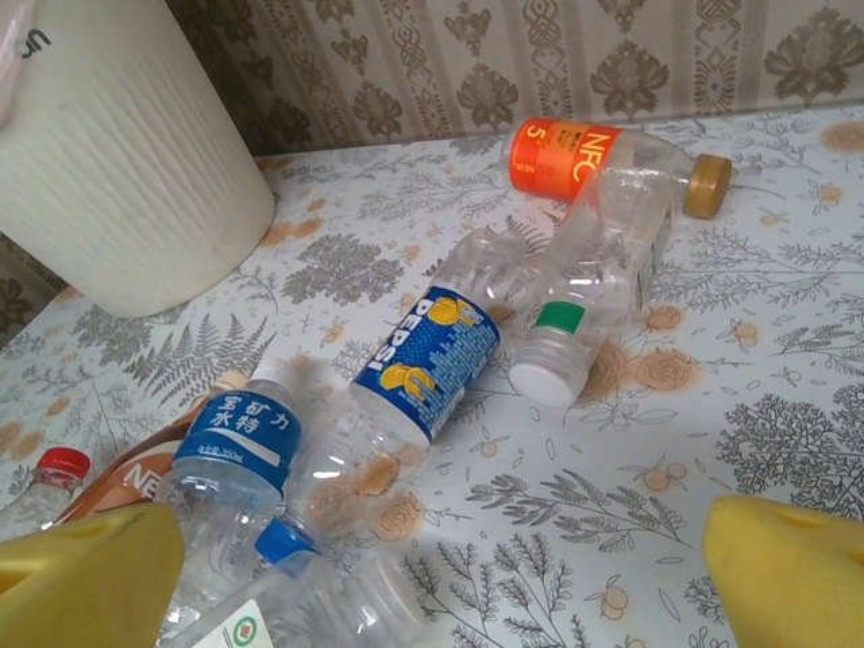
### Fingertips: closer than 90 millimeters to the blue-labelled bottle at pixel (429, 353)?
No

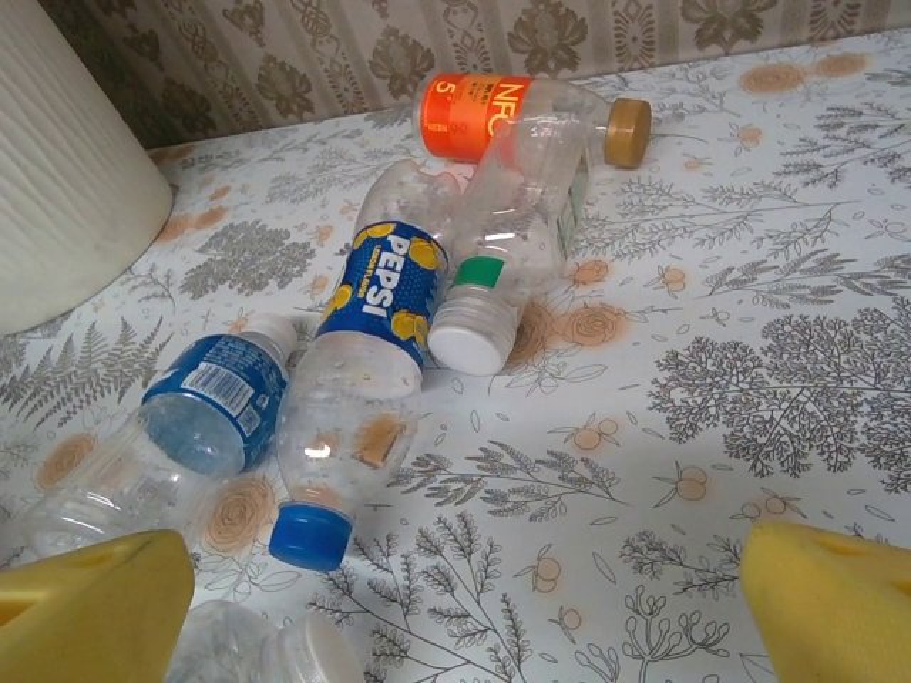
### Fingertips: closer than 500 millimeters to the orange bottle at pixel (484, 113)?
Yes

